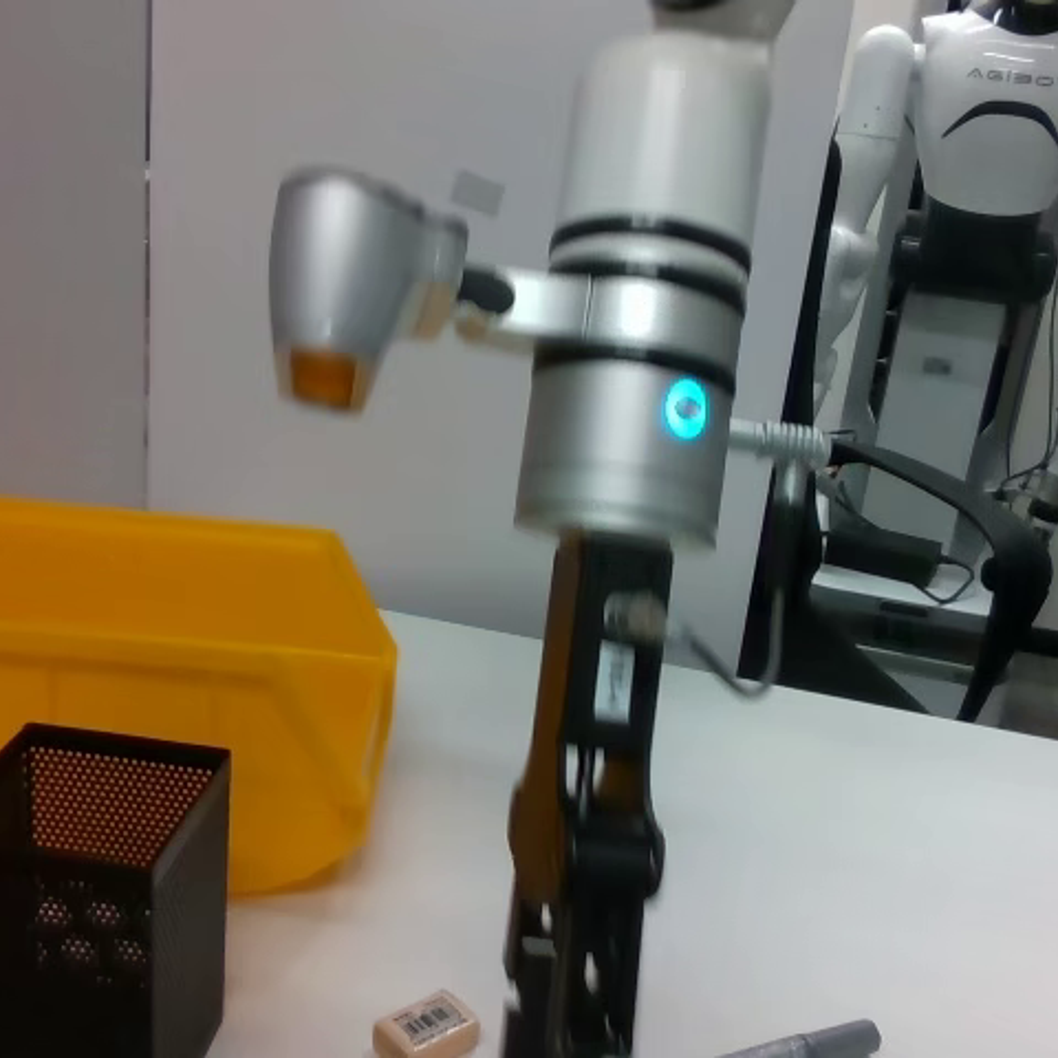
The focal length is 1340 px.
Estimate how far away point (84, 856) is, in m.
0.388
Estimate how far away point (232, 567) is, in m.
0.625
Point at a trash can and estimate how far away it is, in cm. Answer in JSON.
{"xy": [120, 664], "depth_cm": 50.5}
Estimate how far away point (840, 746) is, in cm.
73.2
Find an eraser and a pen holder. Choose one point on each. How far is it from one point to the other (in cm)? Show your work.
Eraser: pixel (428, 1026), depth ≈ 47.4 cm
Pen holder: pixel (76, 913), depth ≈ 39.3 cm
Gap across the image ≈ 11.5 cm
Depth gap = 47.4 − 39.3 = 8.1 cm
Straight-line distance = √(gap across the image² + depth gap²) = √(11.5² + 8.1²) = 14.1 cm
